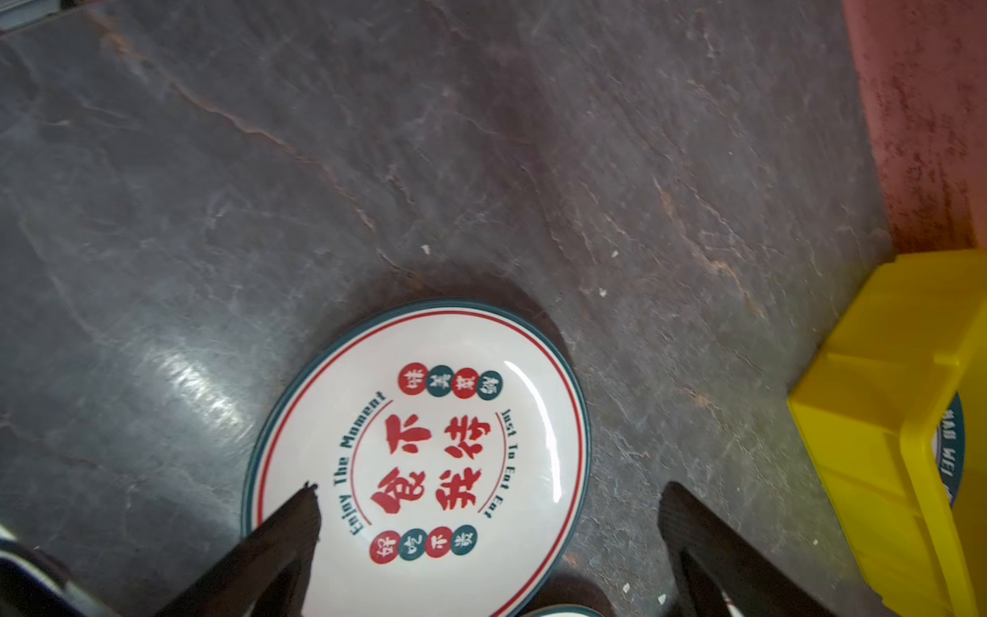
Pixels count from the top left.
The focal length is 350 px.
- Is the yellow plastic bin @ <889, 397> on the gripper's right or left side?
1) right
2) left
- 1
- What is the depth value of the yellow plastic bin @ <889, 397>?
1) 7.8 in
2) 5.2 in
3) 11.6 in
4) 3.4 in
- 3
